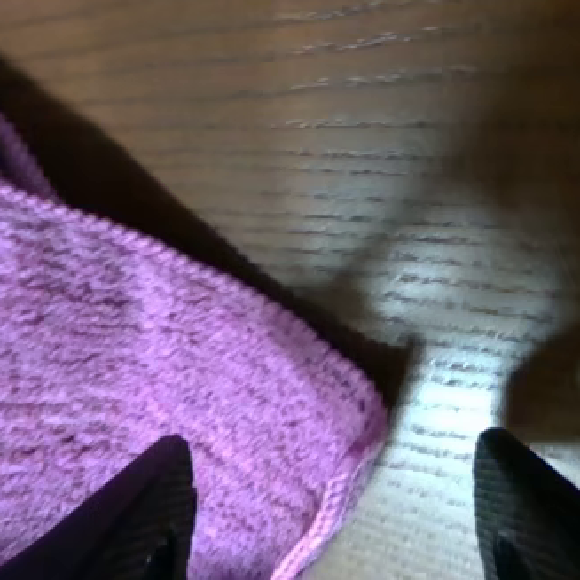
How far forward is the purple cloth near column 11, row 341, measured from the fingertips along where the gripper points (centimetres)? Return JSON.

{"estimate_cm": 2.7}

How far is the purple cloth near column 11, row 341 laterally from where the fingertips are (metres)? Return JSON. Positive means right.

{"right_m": -0.063}

